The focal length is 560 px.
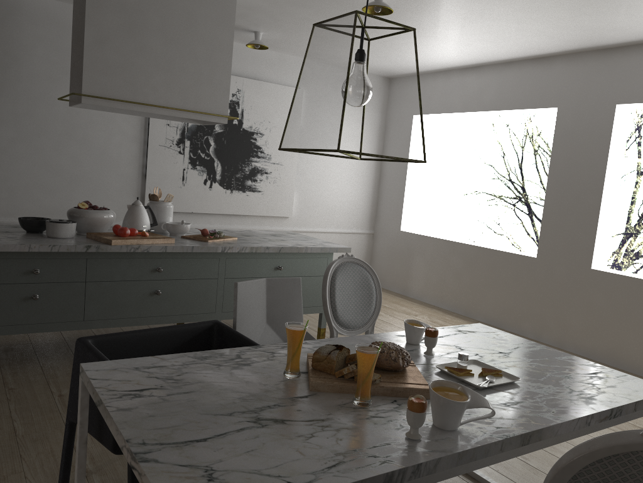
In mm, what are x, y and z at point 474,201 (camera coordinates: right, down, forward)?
(1603, -418, 5839)

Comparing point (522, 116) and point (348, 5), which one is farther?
point (522, 116)

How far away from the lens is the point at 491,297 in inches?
202

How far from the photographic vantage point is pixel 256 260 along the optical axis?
364cm

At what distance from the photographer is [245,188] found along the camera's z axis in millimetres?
5519

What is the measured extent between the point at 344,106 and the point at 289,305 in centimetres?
128

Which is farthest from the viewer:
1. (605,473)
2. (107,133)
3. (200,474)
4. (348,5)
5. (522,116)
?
(522,116)

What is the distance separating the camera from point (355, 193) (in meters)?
6.33

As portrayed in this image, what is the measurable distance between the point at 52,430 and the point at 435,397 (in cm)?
181

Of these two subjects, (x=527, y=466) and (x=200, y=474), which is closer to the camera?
(x=200, y=474)

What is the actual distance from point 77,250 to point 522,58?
12.9 ft

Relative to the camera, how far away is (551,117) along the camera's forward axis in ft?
16.7

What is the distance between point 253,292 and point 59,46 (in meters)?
3.30

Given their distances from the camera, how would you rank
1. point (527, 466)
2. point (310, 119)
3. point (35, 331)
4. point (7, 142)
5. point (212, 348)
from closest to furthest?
1. point (310, 119)
2. point (212, 348)
3. point (527, 466)
4. point (35, 331)
5. point (7, 142)

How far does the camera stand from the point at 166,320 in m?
3.36

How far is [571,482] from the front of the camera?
3.45ft

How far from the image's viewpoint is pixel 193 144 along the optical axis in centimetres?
516

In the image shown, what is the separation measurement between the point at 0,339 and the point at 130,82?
180 cm

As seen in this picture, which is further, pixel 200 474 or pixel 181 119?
pixel 181 119

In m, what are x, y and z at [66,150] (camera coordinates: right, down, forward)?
(-2.11, -0.75, 4.61)

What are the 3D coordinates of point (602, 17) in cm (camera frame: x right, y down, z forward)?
(180, -143, 357)

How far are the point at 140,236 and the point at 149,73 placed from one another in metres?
0.98

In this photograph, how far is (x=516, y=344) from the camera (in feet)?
7.66
